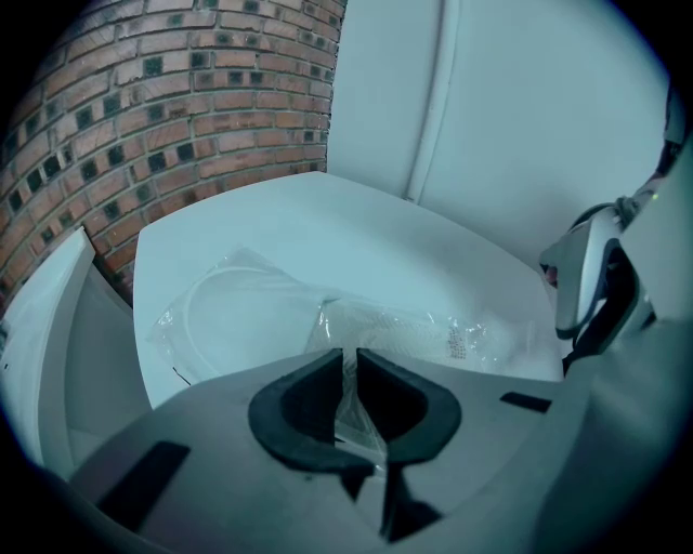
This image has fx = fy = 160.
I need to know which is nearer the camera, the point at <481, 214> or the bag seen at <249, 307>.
Pretty sure it's the bag seen at <249, 307>.
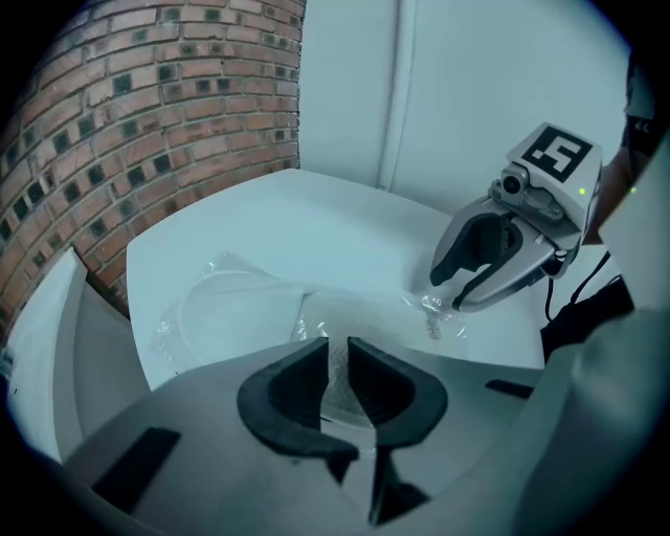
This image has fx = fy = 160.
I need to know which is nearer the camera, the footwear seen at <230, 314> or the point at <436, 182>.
Pretty sure it's the footwear seen at <230, 314>.
